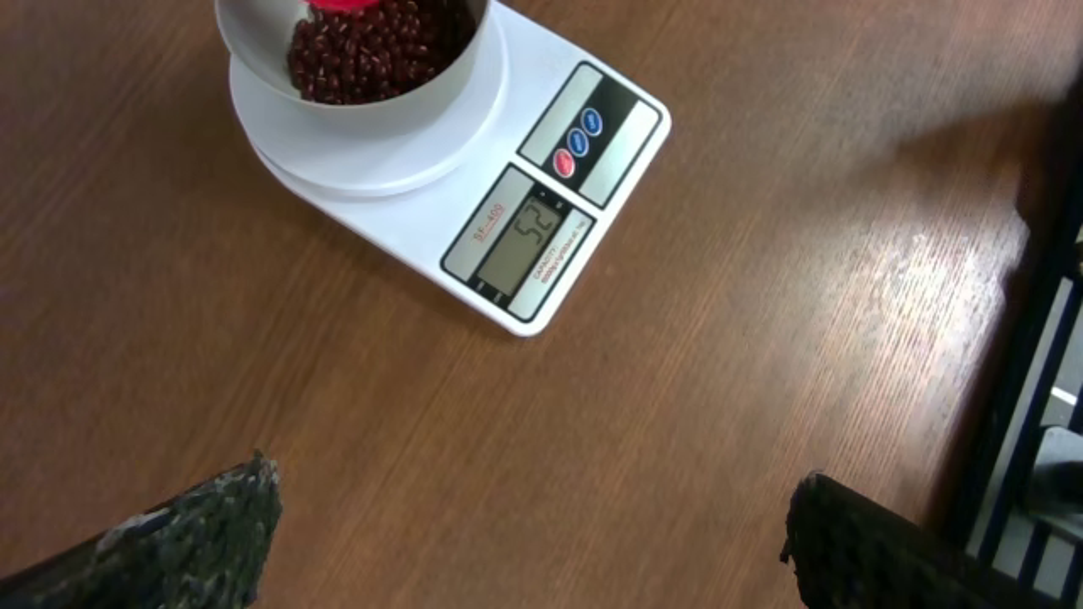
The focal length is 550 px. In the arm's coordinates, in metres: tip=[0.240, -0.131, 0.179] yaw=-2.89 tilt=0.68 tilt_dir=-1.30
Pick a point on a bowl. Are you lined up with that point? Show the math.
Bowl: at (249, 24)
Going straight down, the gripper lands at: (545, 453)
Error right in the picture: about -0.137 m
Error up in the picture: about 0.191 m
Picture right, in the arm's axes = (cos(yaw), sin(yaw)) = (cos(-2.89), sin(-2.89)) = (-0.969, -0.249)
Picture up, in the arm's axes = (-sin(yaw), cos(yaw)) = (0.249, -0.969)
Move = error right * picture right + error up * picture up = -0.137 * (-0.969, -0.249) + 0.191 * (0.249, -0.969) = (0.180, -0.151) m
New position = tip + move = (0.240, -0.131) + (0.180, -0.151) = (0.420, -0.282) m
Length of the move = sqrt(0.180^2 + (-0.151)^2) = 0.235 m
Lined up (within 0.02 m)? 0.235 >= 0.02, so no
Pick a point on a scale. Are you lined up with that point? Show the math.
Scale: at (483, 193)
Going straight down, the gripper lands at: (545, 453)
Error right in the picture: about -0.033 m
Error up in the picture: about 0.131 m
Picture right, in the arm's axes = (cos(yaw), sin(yaw)) = (cos(-2.89), sin(-2.89)) = (-0.969, -0.249)
Picture up, in the arm's axes = (-sin(yaw), cos(yaw)) = (0.249, -0.969)
Move = error right * picture right + error up * picture up = -0.033 * (-0.969, -0.249) + 0.131 * (0.249, -0.969) = (0.065, -0.119) m
New position = tip + move = (0.240, -0.131) + (0.065, -0.119) = (0.305, -0.250) m
Length of the move = sqrt(0.065^2 + (-0.119)^2) = 0.136 m
Lined up (within 0.02 m)? 0.136 >= 0.02, so no
